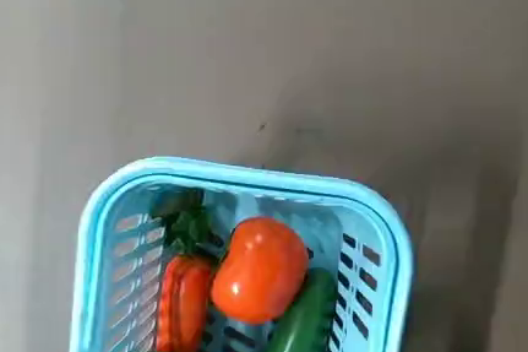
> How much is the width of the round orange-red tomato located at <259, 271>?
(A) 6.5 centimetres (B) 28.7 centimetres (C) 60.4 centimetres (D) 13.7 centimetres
A
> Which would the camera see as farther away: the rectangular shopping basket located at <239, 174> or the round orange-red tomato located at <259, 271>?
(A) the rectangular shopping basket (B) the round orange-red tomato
B
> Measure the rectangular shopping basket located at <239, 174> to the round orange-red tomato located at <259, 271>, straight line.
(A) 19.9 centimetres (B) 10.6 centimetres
B
